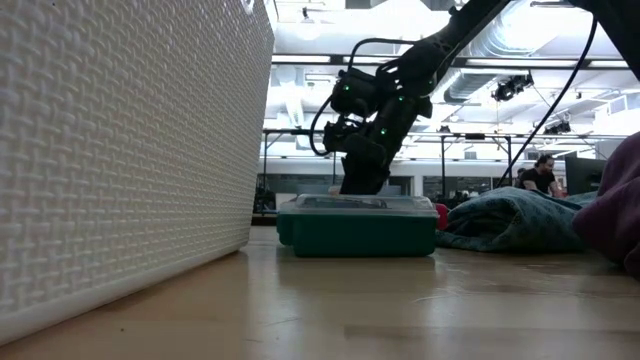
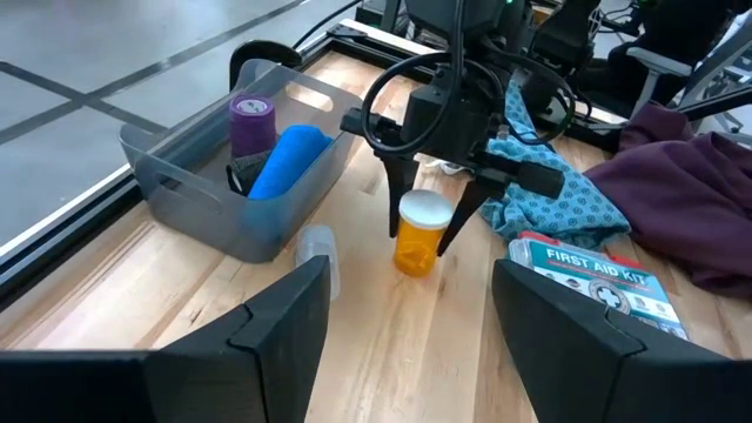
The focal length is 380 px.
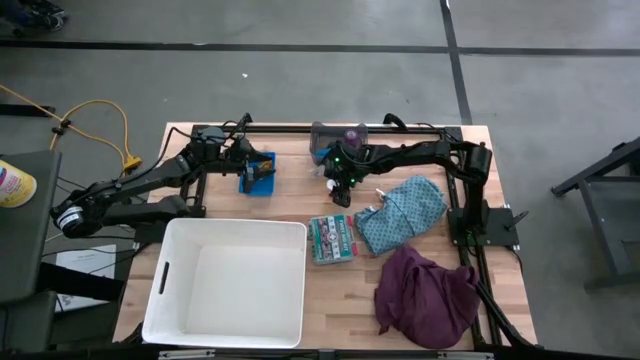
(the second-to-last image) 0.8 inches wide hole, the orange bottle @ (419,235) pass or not nope
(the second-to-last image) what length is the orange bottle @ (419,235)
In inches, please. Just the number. 3.1
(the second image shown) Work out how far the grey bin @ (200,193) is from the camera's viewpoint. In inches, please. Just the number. 10.7
